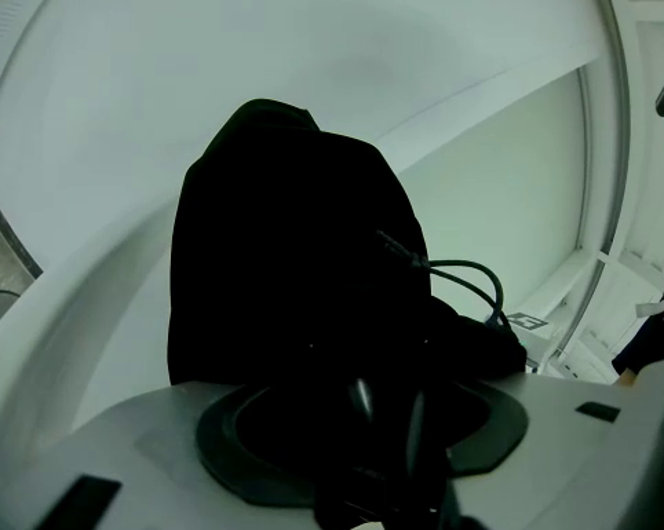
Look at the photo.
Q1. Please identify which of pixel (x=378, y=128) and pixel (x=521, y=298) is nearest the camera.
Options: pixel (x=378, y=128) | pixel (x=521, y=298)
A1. pixel (x=378, y=128)

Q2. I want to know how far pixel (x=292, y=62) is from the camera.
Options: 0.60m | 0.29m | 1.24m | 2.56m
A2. 0.29m

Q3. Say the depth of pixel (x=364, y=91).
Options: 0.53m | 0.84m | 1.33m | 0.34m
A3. 0.34m

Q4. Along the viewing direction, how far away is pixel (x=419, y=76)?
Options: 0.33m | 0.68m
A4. 0.33m

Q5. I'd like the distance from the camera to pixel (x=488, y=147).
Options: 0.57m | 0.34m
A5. 0.57m

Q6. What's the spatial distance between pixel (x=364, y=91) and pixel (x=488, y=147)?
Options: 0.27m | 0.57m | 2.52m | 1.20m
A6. 0.57m

